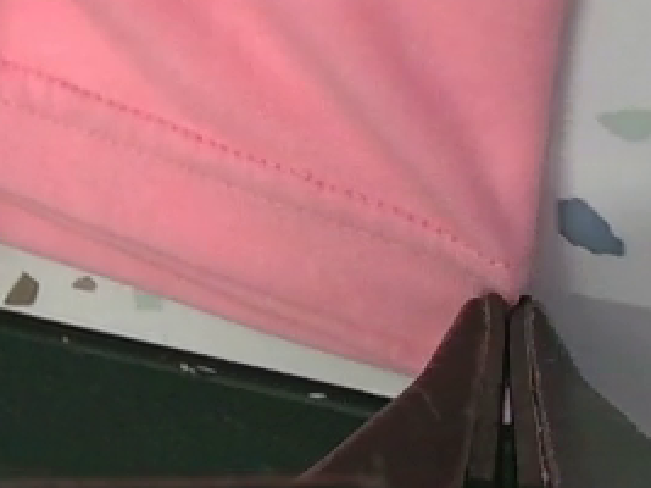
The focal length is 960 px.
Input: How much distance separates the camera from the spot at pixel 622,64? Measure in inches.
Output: 5.1 in
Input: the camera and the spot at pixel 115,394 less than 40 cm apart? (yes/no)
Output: yes
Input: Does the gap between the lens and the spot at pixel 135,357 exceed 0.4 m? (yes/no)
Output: no
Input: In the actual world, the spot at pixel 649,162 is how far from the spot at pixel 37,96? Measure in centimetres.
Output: 10.1 cm
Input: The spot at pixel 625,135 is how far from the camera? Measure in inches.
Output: 5.2 in
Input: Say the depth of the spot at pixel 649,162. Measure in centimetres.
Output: 13.3 cm
